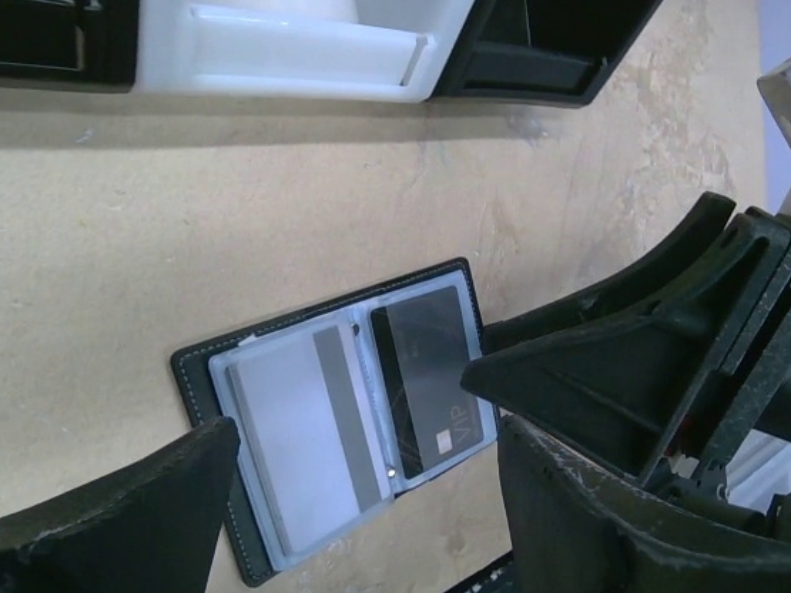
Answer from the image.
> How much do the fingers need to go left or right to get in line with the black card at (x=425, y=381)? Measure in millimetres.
Right 23 mm
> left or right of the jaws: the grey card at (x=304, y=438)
Left
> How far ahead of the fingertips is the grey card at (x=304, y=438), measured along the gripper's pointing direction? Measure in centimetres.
4.3 cm
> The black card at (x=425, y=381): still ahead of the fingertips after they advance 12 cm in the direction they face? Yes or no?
No
